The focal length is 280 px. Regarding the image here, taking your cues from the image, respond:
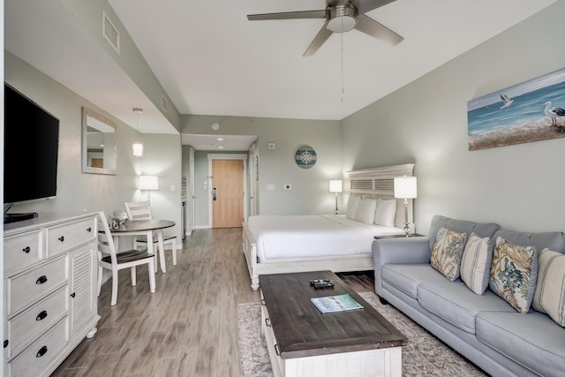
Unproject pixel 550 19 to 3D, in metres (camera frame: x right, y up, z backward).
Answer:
(2.01, 1.26, -2.06)

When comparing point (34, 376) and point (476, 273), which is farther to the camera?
point (476, 273)

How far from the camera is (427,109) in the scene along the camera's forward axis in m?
3.30

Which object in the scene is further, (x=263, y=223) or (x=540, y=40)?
(x=263, y=223)

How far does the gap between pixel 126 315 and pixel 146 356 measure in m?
0.78

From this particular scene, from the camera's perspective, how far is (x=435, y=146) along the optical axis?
10.5 feet

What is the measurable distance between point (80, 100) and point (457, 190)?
13.4 feet

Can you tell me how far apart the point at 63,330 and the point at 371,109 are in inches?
181

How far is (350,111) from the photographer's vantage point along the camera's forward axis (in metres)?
5.10

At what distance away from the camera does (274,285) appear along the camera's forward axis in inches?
84.9

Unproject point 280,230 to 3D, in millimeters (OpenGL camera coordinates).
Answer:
(-27, -513, -3334)

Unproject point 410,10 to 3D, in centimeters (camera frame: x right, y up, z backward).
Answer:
(98, 137, -211)

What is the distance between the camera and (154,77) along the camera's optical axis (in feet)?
10.8

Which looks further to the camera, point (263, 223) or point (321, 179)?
point (321, 179)

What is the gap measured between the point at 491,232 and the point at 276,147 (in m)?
3.86

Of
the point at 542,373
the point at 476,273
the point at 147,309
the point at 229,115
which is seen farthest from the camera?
the point at 229,115

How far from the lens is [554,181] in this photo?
2047 millimetres

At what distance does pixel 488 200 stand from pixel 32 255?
11.3ft

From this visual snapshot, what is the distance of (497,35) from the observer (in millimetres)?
2438

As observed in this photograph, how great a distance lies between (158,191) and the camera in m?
5.06

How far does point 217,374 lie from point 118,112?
330 centimetres

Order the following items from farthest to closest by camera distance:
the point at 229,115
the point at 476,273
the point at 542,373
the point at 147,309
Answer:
1. the point at 229,115
2. the point at 147,309
3. the point at 476,273
4. the point at 542,373

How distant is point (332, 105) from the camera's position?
470cm
